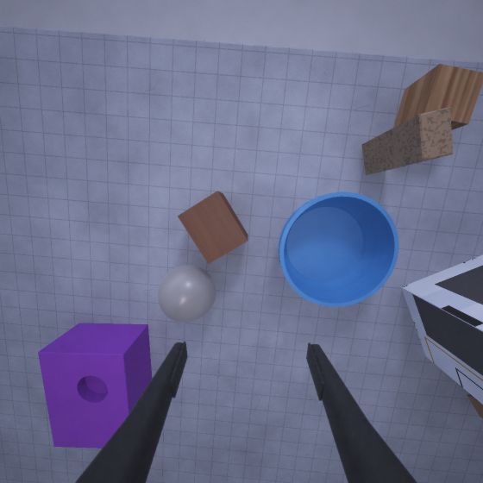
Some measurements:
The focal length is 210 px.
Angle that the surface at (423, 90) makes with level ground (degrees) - 90 deg
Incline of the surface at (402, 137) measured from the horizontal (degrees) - 90 deg
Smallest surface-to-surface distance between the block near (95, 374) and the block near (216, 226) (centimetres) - 11.0 centimetres
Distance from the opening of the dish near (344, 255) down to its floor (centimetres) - 3.2 centimetres
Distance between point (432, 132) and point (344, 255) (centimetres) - 11.3 centimetres
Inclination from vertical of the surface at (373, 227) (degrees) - 17 deg
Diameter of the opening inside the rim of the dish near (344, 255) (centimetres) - 9.0 centimetres
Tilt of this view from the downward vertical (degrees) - 10 deg
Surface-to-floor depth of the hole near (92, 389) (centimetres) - 1.0 centimetres
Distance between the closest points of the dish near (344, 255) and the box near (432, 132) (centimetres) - 2.7 centimetres
